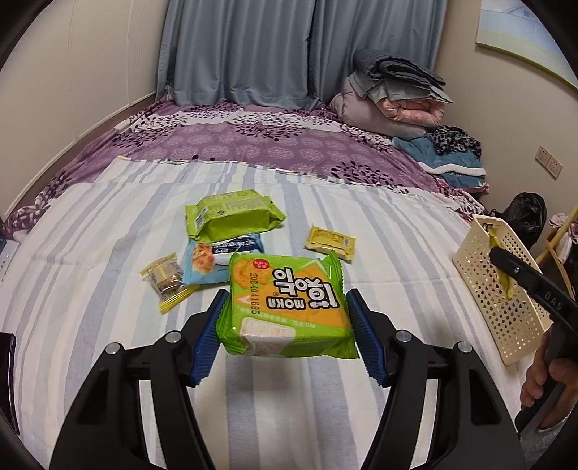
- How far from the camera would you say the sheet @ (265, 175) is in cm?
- roughly 60.6 cm
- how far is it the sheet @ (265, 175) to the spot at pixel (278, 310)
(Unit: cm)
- roughly 55.2 cm
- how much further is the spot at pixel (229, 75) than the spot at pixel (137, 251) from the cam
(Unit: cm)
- roughly 77.8 cm
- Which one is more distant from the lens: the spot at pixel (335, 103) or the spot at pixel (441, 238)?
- the spot at pixel (335, 103)
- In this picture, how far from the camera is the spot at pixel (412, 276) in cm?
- roughly 31.1 cm
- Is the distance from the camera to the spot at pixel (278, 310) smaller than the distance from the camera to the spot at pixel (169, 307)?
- yes
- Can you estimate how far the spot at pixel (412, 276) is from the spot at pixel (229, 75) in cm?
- roughly 138.0 cm
